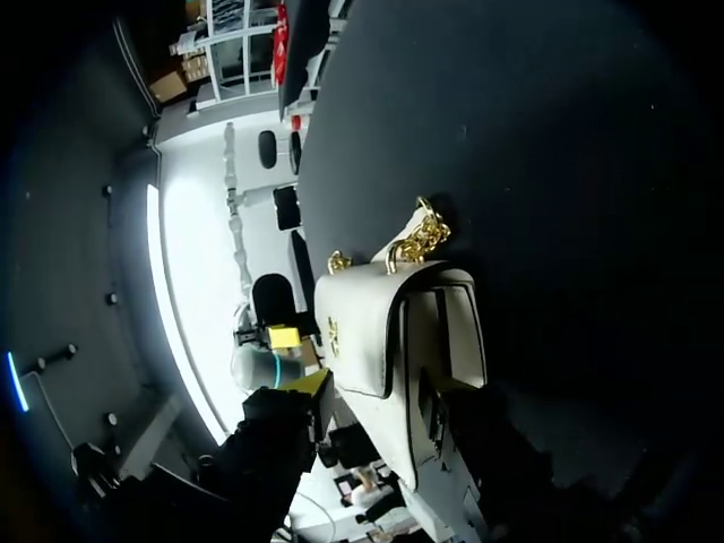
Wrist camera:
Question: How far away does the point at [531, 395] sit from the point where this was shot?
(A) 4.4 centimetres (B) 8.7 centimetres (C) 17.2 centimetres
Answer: B

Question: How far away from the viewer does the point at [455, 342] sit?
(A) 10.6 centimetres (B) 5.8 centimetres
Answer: A

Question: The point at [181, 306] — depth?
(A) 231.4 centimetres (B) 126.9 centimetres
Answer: A

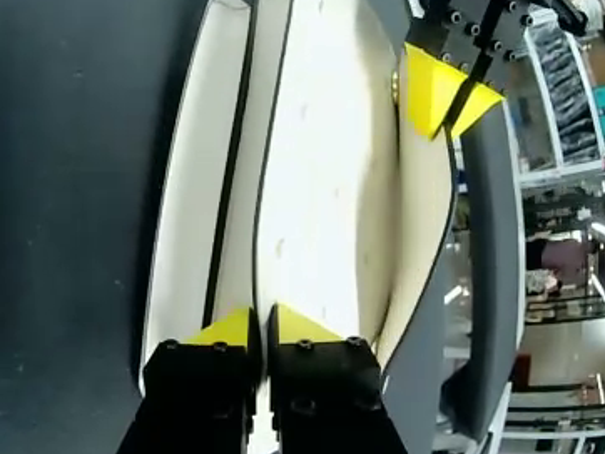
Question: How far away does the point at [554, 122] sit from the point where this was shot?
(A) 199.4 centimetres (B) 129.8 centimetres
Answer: A

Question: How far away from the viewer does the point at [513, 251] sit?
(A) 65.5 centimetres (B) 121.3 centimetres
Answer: B

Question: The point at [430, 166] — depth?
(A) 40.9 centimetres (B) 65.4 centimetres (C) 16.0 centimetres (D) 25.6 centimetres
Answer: C

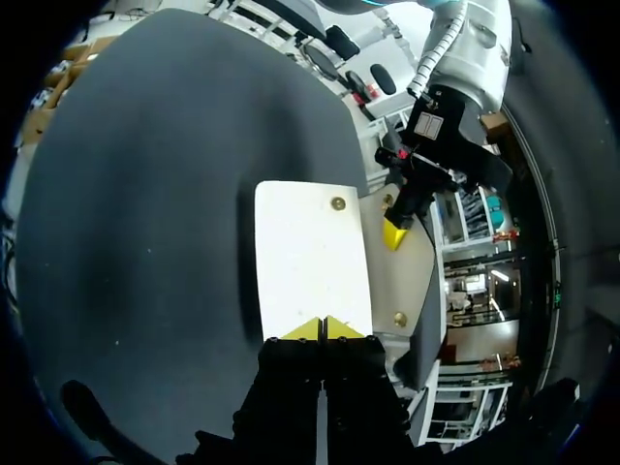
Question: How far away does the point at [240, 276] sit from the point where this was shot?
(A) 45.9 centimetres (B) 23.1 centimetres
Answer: B

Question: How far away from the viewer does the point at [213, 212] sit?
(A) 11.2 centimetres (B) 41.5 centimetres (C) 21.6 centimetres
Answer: C

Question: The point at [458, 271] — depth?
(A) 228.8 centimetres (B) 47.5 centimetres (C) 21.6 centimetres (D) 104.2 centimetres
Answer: A

